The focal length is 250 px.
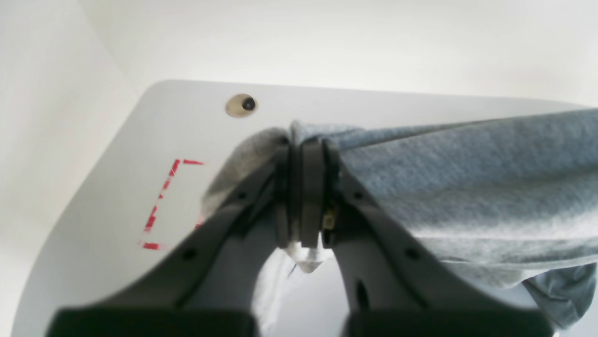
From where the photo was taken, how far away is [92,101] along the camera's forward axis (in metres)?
0.560

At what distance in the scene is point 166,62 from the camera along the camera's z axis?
0.565 meters

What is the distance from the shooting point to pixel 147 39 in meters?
0.534

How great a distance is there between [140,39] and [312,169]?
0.625 meters

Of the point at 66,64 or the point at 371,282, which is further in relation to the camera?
the point at 66,64

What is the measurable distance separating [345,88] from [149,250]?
459 mm

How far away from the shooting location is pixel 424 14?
428 mm

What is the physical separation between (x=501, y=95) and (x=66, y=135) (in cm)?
90.1

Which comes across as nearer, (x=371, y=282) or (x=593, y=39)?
(x=371, y=282)

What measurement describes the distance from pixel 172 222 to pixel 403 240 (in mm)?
387

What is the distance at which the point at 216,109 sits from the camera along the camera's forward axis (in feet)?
1.721

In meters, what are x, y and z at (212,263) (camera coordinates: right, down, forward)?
(-0.022, 0.022, 0.061)

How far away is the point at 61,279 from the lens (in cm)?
33.3

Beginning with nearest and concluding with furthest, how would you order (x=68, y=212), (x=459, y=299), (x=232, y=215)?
(x=459, y=299) < (x=232, y=215) < (x=68, y=212)

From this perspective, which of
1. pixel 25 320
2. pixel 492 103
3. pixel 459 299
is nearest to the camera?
pixel 459 299

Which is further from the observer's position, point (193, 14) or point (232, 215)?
point (193, 14)

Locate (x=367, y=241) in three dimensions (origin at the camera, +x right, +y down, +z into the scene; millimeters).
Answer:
(18, 20, 72)

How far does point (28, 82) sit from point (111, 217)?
32.6 centimetres

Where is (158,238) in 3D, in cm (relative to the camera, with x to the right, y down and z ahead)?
(-20.8, 9.6, 36.4)

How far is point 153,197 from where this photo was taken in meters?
0.405

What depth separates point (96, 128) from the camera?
573 mm

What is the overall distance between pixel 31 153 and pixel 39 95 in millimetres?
112

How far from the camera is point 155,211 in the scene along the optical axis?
1.278ft
